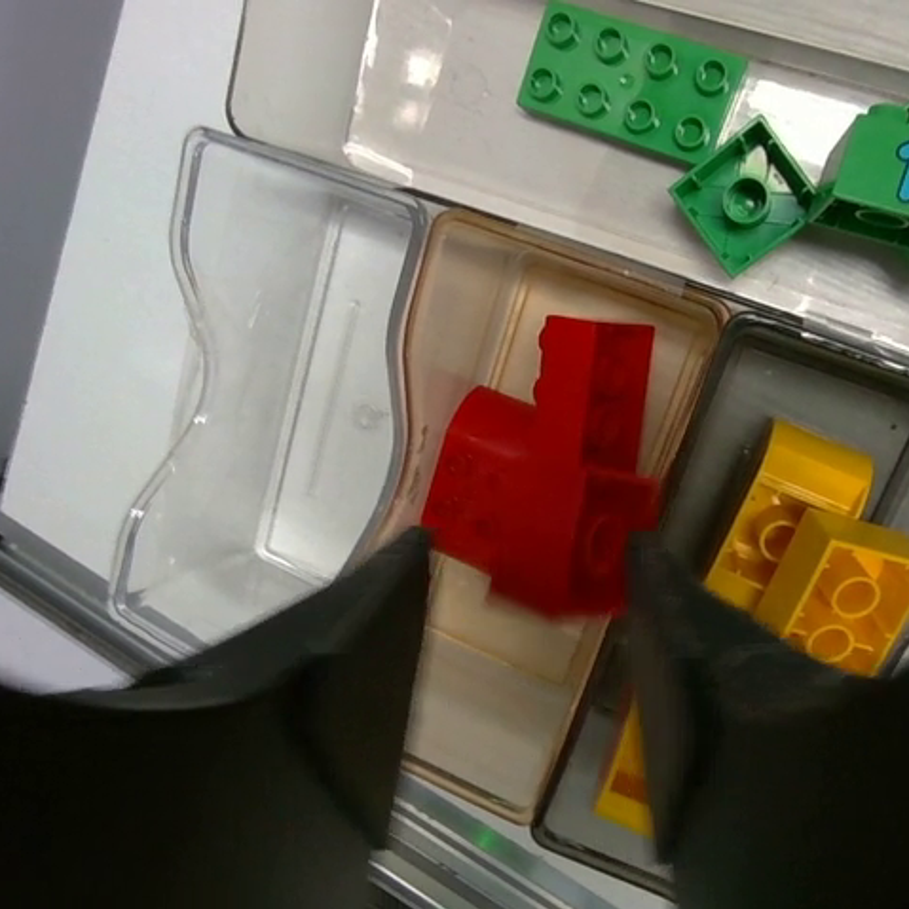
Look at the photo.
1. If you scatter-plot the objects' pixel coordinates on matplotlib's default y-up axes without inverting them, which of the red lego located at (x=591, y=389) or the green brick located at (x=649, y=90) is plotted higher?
the red lego
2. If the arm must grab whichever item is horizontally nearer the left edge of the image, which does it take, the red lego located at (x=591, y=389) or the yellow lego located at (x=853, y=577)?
the red lego
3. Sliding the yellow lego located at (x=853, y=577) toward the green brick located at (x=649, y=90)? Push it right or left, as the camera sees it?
left
